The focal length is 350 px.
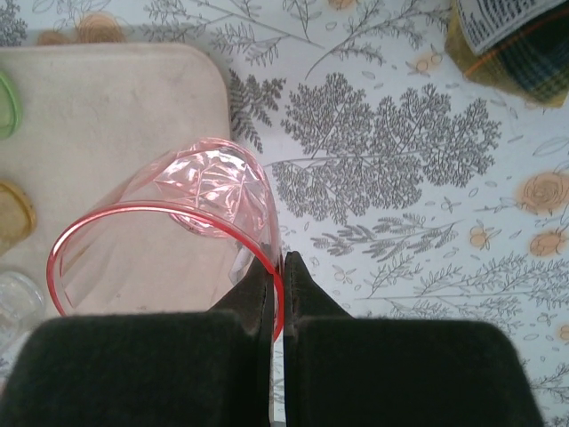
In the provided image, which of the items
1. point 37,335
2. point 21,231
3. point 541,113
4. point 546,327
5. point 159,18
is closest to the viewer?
point 37,335

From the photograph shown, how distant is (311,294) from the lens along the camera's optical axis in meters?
0.094

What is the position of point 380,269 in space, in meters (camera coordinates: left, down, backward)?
(-0.075, 0.046, -0.279)

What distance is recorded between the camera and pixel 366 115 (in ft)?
0.777

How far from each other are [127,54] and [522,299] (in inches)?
13.60

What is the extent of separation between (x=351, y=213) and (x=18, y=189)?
293 millimetres

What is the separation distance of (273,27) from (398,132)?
4.28 inches

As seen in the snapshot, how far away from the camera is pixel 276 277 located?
111 millimetres

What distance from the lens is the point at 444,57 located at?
21.6 centimetres

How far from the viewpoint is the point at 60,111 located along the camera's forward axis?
27.4 centimetres

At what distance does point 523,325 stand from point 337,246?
15.9 cm

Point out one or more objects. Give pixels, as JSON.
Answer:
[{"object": "pink glass", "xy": [169, 231]}]

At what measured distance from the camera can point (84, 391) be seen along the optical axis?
31 millimetres

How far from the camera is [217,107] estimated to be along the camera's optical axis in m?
0.250

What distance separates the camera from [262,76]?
240mm

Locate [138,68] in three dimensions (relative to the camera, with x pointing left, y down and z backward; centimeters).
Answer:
(10.7, -10.3, -25.0)

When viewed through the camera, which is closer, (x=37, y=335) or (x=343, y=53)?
(x=37, y=335)

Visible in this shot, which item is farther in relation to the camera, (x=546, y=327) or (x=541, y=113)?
(x=546, y=327)
